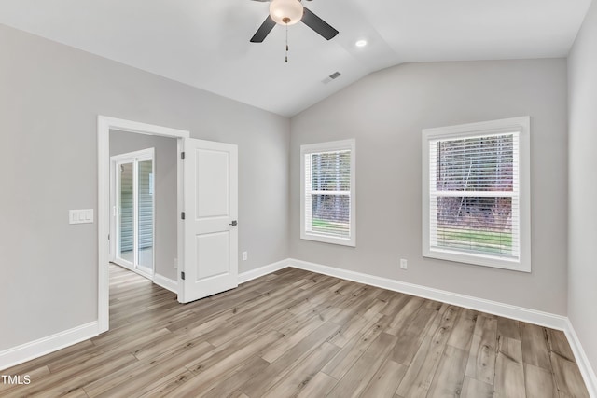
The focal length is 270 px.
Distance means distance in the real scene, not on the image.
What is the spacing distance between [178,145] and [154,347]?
231 centimetres

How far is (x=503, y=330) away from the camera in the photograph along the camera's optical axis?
2779mm

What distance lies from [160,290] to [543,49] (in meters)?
5.39

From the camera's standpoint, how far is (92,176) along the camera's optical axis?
2684 millimetres

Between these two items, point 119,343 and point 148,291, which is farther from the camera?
point 148,291

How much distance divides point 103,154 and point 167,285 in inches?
83.6

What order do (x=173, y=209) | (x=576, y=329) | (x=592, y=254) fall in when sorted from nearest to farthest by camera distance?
(x=592, y=254), (x=576, y=329), (x=173, y=209)

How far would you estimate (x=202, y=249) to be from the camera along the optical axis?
3.61 meters

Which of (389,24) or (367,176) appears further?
(367,176)

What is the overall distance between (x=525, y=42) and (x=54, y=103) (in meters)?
4.47

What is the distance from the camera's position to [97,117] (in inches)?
106

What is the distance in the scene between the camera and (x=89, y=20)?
232 cm

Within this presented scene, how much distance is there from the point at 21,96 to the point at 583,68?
471 cm

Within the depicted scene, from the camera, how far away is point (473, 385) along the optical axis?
202 cm

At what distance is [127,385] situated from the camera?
200cm

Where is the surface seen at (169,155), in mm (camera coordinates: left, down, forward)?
(1850, -628, 3869)

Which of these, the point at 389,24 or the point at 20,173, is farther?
the point at 389,24

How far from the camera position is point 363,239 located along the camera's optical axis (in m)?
4.15

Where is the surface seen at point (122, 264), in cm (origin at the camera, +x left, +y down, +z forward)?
(327, 122, 503)

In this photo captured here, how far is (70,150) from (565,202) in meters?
4.91

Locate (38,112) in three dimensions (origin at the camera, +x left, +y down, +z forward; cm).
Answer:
(228, -76, 238)

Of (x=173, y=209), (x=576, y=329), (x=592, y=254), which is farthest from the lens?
(x=173, y=209)

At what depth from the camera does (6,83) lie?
2219 millimetres
